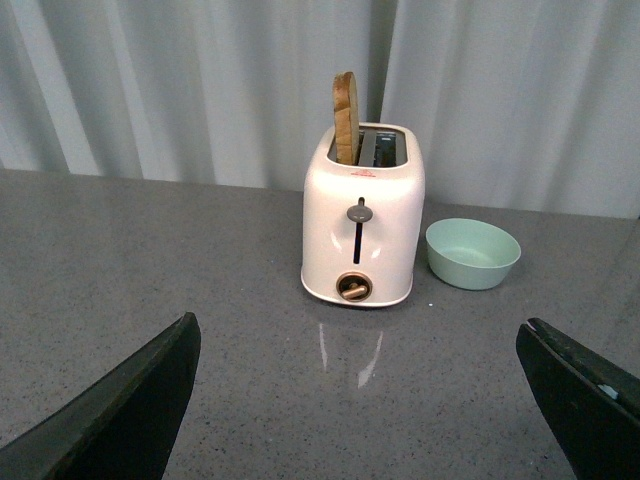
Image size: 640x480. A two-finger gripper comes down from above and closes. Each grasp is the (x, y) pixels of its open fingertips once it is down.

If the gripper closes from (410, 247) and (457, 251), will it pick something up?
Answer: No

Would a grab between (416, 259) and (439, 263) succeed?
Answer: No

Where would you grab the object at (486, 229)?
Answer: [[483, 263], [531, 270]]

